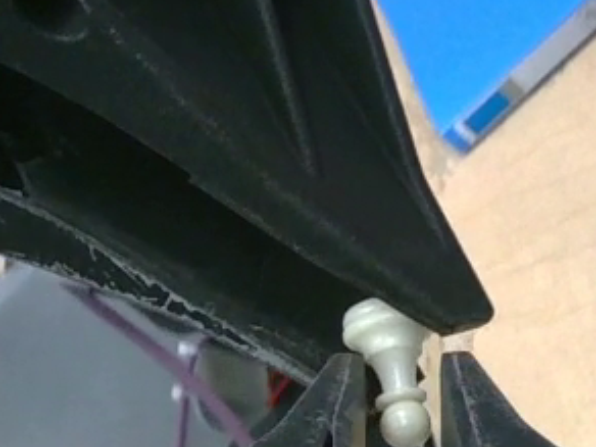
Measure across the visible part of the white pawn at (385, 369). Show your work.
Real size ≈ 2.4 cm
Edges: (384, 302), (388, 443)
Apparent size = √((388 − 384)² + (443 − 302)²) = 141 px
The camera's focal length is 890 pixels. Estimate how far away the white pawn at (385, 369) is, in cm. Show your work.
Depth = focal length × real size / apparent size = 890 × 2.4 / 141 = 15.1 cm
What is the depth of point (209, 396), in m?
0.55
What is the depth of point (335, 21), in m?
0.16
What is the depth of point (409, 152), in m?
0.16
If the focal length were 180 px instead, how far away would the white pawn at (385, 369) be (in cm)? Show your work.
Depth = focal length × real size / apparent size = 180 × 2.4 / 141 = 3.1 cm
